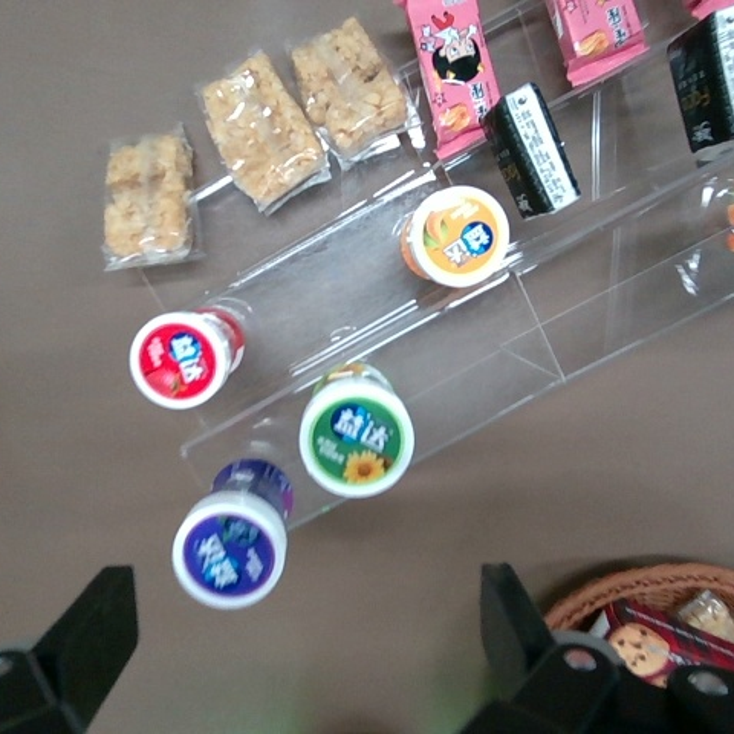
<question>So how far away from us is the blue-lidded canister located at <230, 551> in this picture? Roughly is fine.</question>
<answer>28 centimetres</answer>
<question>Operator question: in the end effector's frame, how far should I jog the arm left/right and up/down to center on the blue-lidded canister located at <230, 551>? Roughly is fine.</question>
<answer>5 centimetres left, then 5 centimetres down</answer>
